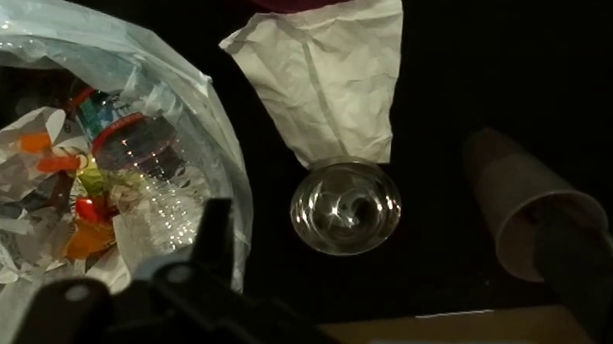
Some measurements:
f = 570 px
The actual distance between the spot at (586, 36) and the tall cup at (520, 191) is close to 0.210 metres.
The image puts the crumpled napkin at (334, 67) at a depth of 0.604 metres.
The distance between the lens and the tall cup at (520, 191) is 0.522 metres.
